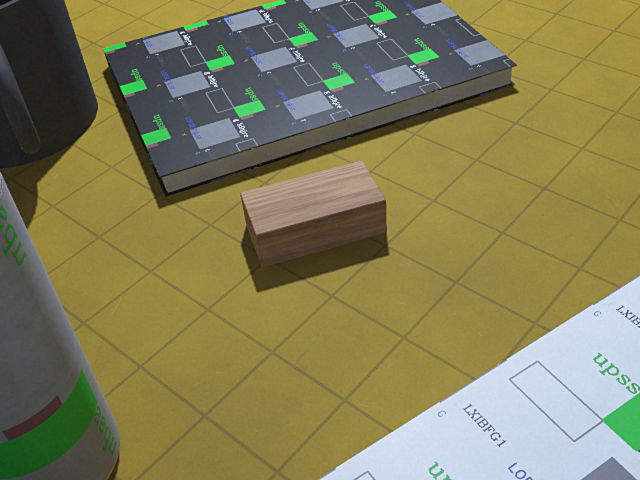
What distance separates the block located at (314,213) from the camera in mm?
355 mm
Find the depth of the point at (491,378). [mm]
277 mm
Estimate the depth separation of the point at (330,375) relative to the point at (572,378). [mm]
42 mm
